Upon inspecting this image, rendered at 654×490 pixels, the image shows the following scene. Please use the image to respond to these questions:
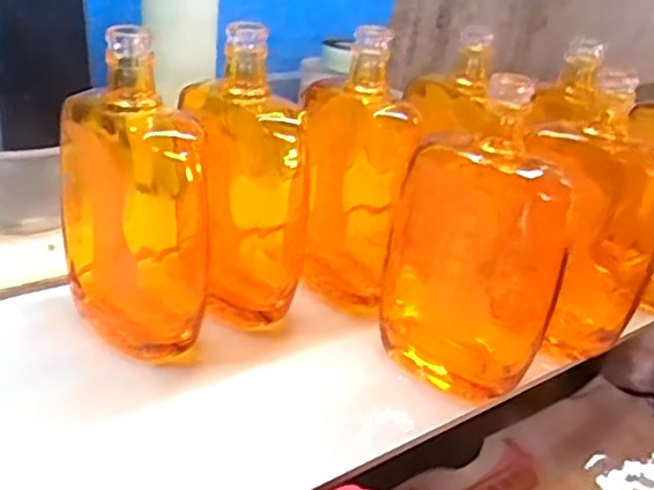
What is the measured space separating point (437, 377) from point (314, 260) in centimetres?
13.9

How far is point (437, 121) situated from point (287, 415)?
0.819ft

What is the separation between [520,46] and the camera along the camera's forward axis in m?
1.072

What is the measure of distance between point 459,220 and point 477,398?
0.130 m

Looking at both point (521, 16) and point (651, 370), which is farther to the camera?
point (521, 16)

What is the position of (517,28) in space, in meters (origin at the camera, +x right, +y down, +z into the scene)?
(0.295, -0.336, 1.054)

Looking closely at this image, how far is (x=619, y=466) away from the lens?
57.6 centimetres

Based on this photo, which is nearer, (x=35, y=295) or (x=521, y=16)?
(x=35, y=295)

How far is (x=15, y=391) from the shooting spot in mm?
412

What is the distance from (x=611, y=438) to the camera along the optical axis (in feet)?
2.018

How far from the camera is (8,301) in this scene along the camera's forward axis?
18.38 inches

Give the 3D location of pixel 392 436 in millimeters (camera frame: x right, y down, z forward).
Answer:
(45, 131, 465)

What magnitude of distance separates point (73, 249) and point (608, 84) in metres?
0.356

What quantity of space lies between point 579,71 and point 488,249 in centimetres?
21.8

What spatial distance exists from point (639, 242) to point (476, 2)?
62.0 cm

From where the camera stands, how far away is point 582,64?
0.525m

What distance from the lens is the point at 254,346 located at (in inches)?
18.67

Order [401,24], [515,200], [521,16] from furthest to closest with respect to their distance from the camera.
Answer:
[521,16] → [401,24] → [515,200]

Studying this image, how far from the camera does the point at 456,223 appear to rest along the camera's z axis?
39.8cm

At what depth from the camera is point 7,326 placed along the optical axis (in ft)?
1.466

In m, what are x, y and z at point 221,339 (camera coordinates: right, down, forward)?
(-0.073, 0.065, 0.469)

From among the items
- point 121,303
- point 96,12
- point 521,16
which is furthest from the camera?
point 521,16

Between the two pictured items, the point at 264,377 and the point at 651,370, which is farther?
the point at 651,370
